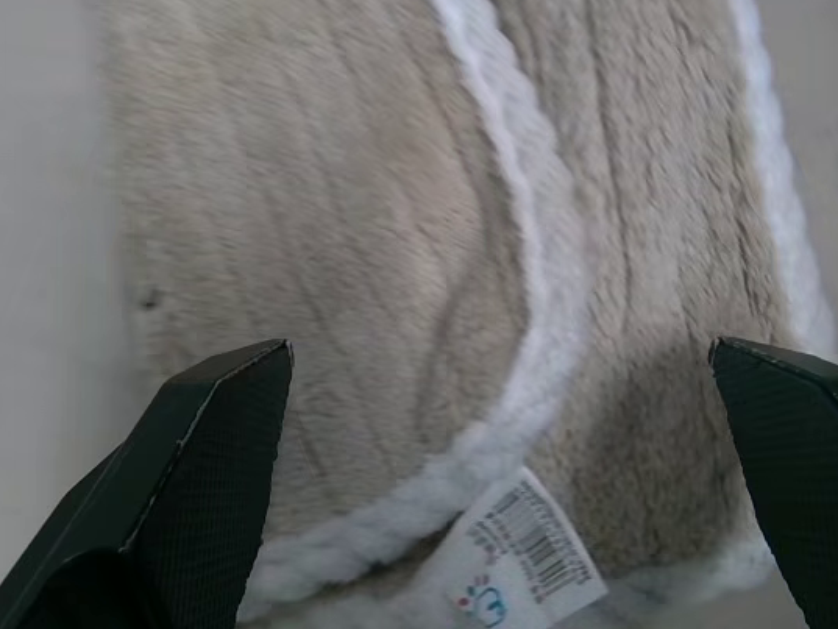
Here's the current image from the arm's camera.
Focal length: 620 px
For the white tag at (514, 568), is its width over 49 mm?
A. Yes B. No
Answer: B.
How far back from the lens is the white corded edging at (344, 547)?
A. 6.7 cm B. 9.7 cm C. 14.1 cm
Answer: B.
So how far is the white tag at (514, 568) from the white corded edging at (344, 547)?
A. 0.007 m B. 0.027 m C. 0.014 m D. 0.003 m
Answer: B.
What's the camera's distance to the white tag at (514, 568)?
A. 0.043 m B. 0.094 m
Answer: B.
